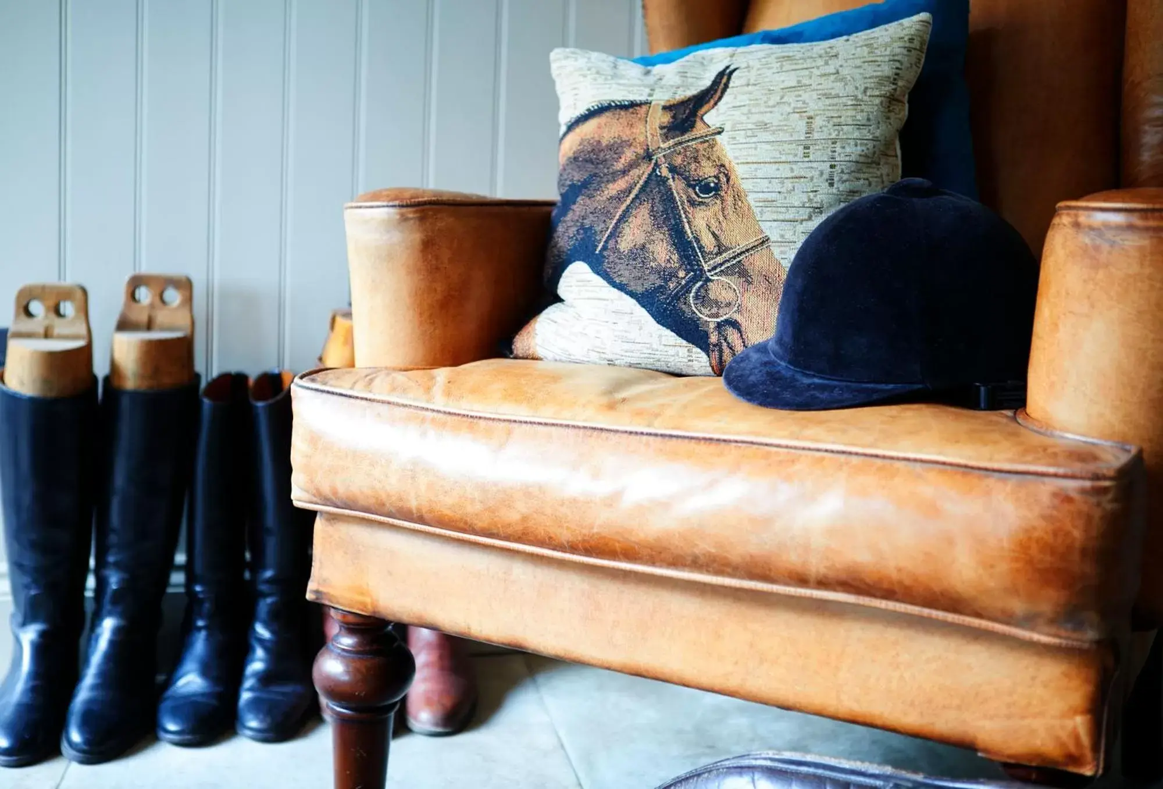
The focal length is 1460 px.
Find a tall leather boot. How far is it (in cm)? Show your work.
Location: (130, 563)
Opposite edges: (102, 759), (154, 392)
Apparent span = sqrt((154 - 102)**2 + (759 - 392)**2) = 371 px
Real span ~ 40.4 cm
Depth = focal length * real span / apparent span = 1460 * 40.4 / 371 = 159.0 cm
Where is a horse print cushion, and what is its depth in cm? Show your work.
Location: (708, 188)
Opposite edges: (513, 352), (924, 14)
Apparent span = sqrt((924 - 513)**2 + (352 - 14)**2) = 532 px
Real span ~ 52.8 cm
Depth = focal length * real span / apparent span = 1460 * 52.8 / 532 = 144.9 cm
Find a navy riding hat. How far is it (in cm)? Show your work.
Location: (895, 306)
Opposite edges: (723, 376), (1028, 252)
Apparent span = sqrt((1028 - 723)**2 + (376 - 252)**2) = 329 px
Real span ~ 27.1 cm
Depth = focal length * real span / apparent span = 1460 * 27.1 / 329 = 120.3 cm
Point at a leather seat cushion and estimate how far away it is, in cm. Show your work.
Location: (739, 487)
Opposite edges: (298, 423), (1135, 546)
Apparent span = sqrt((1135 - 298)**2 + (546 - 423)**2) = 846 px
Real span ~ 65.6 cm
Depth = focal length * real span / apparent span = 1460 * 65.6 / 846 = 113.2 cm
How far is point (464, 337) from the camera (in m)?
1.50
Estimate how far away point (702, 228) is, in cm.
143.0
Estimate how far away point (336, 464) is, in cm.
127.7
